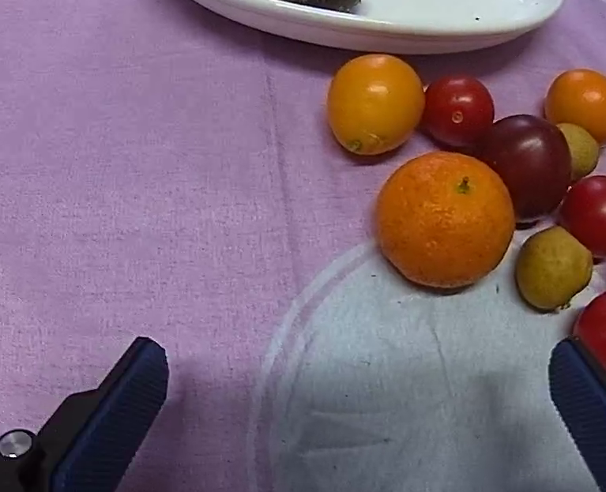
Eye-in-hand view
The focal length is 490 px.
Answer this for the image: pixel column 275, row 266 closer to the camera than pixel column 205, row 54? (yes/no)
yes

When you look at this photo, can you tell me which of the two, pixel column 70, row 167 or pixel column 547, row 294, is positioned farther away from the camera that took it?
pixel column 70, row 167

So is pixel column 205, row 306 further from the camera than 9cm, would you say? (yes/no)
yes

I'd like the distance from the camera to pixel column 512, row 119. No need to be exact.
16cm

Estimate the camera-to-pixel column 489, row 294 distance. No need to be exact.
15cm

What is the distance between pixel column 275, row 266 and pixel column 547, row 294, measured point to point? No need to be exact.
9cm

